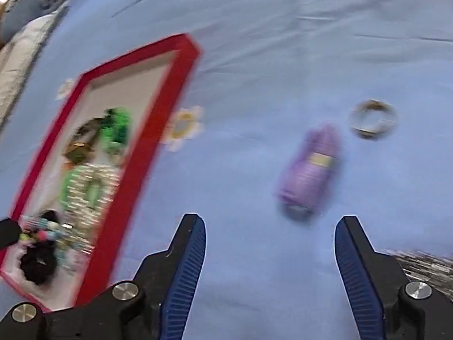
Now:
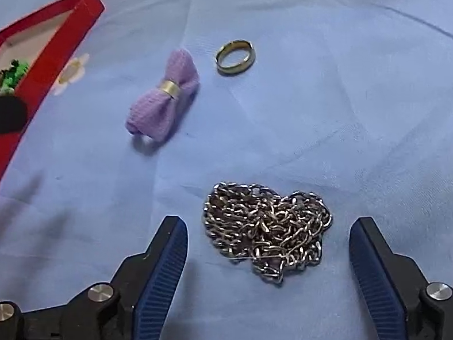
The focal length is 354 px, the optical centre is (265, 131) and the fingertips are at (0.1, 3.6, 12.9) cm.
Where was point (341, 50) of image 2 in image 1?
out of view
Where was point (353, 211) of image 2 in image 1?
out of view
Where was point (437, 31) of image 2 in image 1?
out of view
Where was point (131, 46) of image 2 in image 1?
[251, 99]
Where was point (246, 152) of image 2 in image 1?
[402, 219]
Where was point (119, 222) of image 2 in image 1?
[282, 291]
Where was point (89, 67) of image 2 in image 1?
[207, 122]
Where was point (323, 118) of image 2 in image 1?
out of view
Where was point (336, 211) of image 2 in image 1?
out of view
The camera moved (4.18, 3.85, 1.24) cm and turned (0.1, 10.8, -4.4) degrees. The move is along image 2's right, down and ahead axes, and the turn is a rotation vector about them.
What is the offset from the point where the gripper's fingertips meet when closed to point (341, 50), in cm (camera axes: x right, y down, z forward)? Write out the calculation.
Same point in image 1: out of view, so can't triangulate
Estimated depth ≈ 17.8 cm
Right of the camera ≈ 4.0 cm
Down from the camera ≈ -4.2 cm
From the fingertips = (right, down, depth) − fingertips = (4.0, -4.2, 17.8) − (0.1, 3.6, 12.9) = (3.9, -7.8, 4.9) cm
Between the fingers? no
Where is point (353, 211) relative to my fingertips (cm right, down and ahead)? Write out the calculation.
Same point in image 1: out of view, so can't triangulate
Estimated depth ≈ 12.6 cm
Right of the camera ≈ 3.3 cm
Down from the camera ≈ 3.0 cm
From the fingertips = (right, down, depth) − fingertips = (3.3, 3.0, 12.6) − (0.1, 3.6, 12.9) = (3.2, -0.6, -0.3) cm
Between the fingers? maybe
